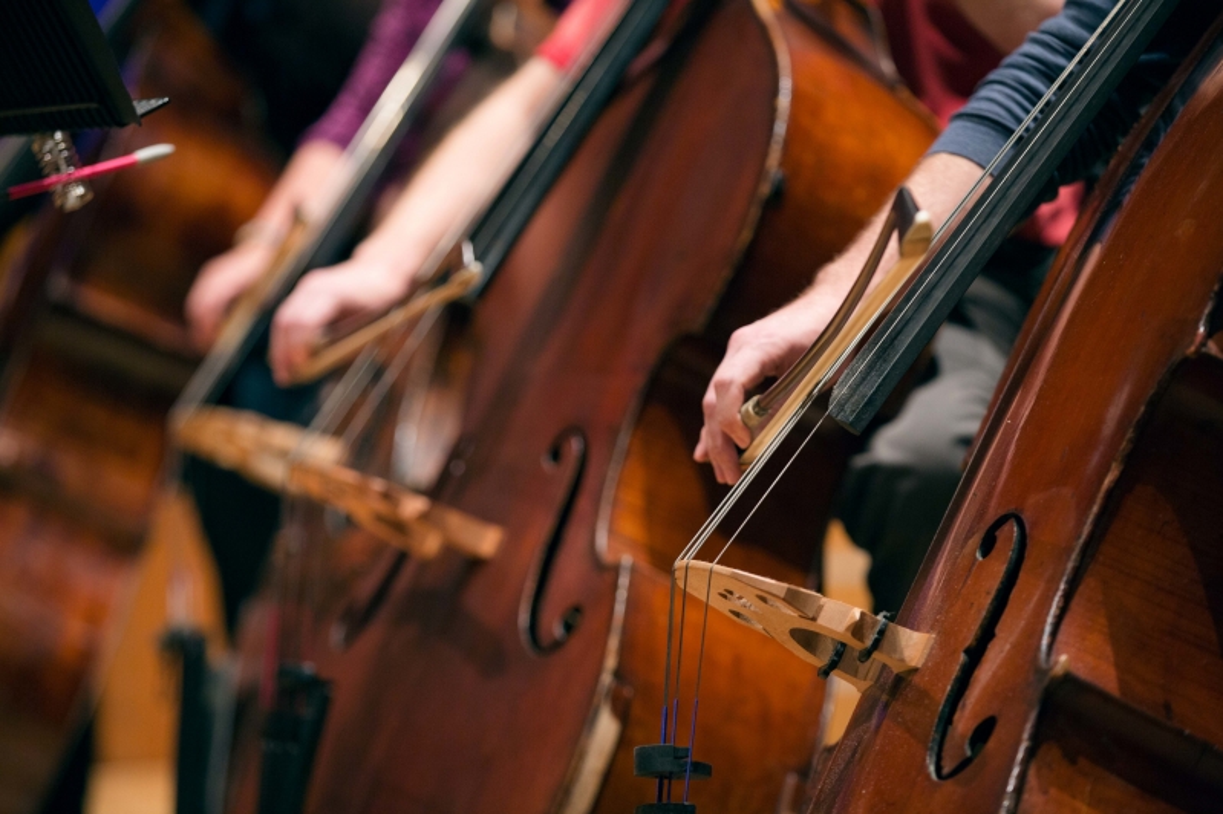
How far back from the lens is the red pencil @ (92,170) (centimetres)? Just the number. 148.9
